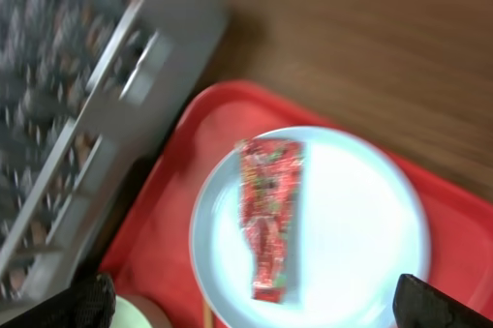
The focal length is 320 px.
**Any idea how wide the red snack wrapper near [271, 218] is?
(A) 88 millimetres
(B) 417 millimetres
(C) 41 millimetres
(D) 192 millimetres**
(C) 41 millimetres

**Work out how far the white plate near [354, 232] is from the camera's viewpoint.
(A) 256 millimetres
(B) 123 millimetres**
(A) 256 millimetres

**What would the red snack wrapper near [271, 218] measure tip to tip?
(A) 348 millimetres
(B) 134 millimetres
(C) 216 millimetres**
(B) 134 millimetres

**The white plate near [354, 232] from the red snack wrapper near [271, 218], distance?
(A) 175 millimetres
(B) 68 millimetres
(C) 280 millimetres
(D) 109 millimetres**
(B) 68 millimetres

